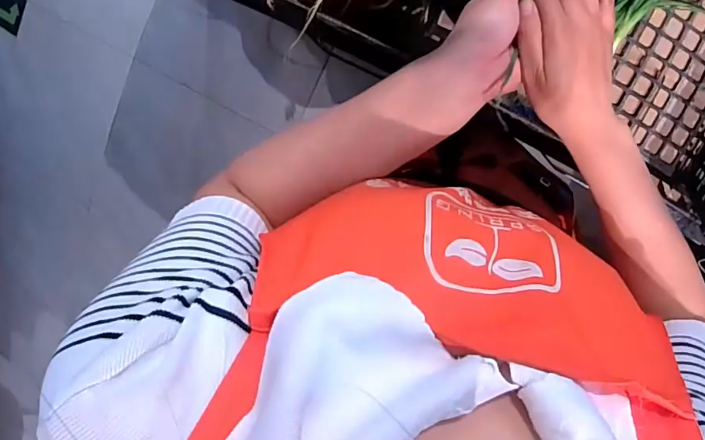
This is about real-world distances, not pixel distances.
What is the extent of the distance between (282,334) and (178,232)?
133 mm

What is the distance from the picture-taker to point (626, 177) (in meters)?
0.33

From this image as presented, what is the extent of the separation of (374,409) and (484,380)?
0.04 meters

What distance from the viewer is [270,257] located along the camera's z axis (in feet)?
0.84

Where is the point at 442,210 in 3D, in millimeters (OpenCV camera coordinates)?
(55, -5, 298)

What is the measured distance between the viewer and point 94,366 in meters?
0.18

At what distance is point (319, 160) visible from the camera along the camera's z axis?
1.123 ft

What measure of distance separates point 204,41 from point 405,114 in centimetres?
126.1

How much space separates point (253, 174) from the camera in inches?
14.17

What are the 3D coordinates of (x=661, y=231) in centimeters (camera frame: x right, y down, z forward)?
(24.6, 1.8, 33.7)

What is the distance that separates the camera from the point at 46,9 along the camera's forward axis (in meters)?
1.46

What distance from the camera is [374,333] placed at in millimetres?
195

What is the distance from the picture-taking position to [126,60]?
4.796ft

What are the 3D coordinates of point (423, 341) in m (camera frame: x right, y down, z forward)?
(0.029, 0.051, 0.198)

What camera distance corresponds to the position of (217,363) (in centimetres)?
20.1
